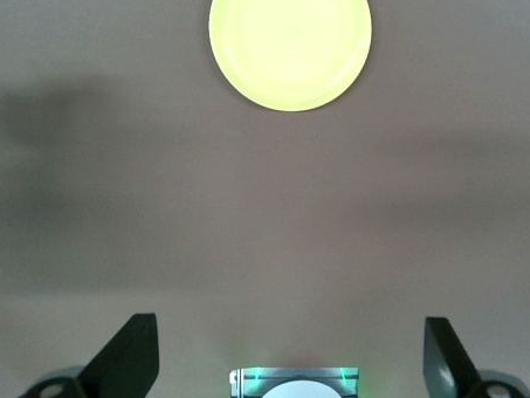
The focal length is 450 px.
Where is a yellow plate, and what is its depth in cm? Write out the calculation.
Position in the image: (290, 23)
Edges: (210, 27), (371, 27)
Span in the image = 371 - 210 = 161 px
Actual span ≈ 18.4 cm
Distance = focal length * actual span / span in the image = 450 * 18.4 / 161 = 51.4 cm
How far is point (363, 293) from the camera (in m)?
0.644
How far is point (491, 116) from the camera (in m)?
0.578
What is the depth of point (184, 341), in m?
0.649
